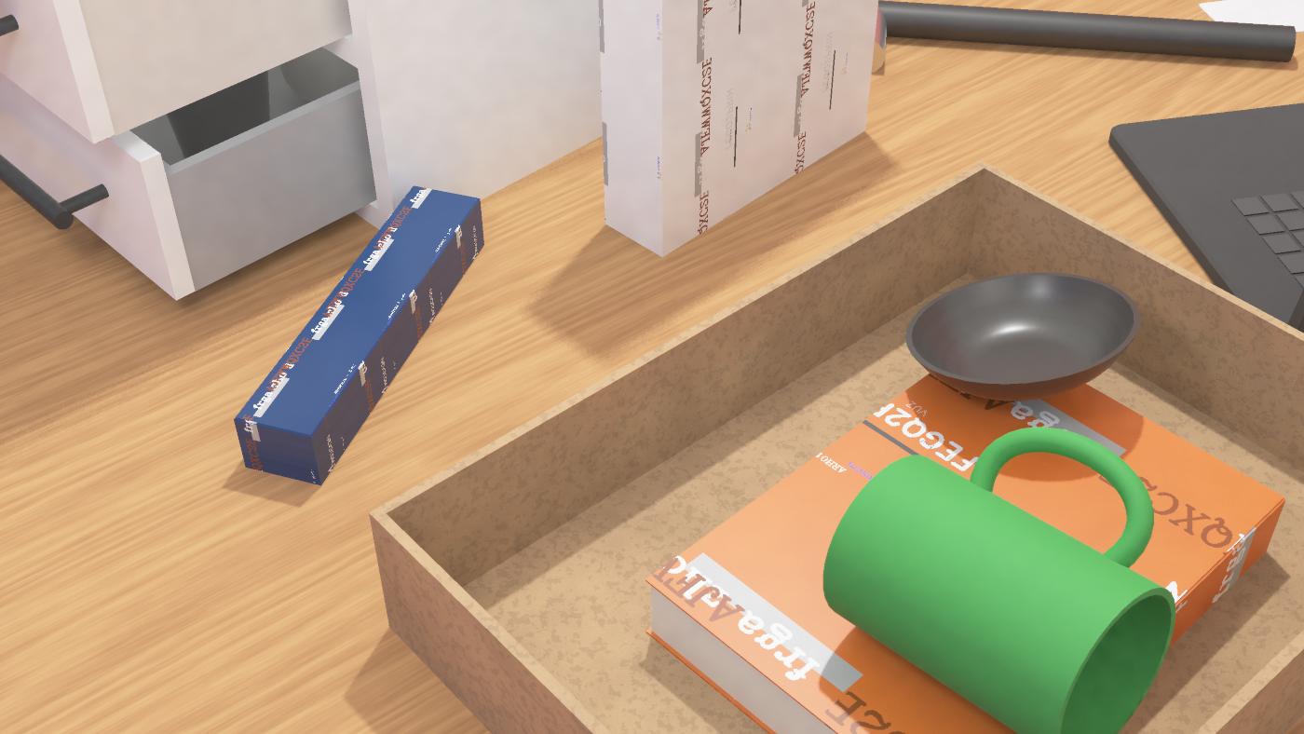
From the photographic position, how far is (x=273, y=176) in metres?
0.870

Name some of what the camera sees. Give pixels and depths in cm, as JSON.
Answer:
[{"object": "bowl", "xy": [1024, 334], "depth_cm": 79.3}, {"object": "hammer", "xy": [1080, 32], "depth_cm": 107.7}]

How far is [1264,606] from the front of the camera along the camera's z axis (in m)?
0.713

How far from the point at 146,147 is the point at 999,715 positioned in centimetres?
51.3

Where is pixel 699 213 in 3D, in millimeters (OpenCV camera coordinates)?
(28, -90, 923)

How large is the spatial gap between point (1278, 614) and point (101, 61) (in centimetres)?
61.2

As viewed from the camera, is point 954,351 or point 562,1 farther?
point 562,1

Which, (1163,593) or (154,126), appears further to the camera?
(154,126)

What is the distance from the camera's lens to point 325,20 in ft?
2.770

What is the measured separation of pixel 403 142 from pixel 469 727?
36.6cm

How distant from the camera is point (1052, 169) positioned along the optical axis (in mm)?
984

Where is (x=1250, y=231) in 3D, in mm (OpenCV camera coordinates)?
(349, -79, 914)

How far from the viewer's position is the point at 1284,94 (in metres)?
1.049

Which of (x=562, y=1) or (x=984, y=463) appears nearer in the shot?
(x=984, y=463)

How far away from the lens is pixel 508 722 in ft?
2.112

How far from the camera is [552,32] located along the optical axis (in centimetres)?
93.7

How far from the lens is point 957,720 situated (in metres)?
0.623

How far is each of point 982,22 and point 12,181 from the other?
636 mm
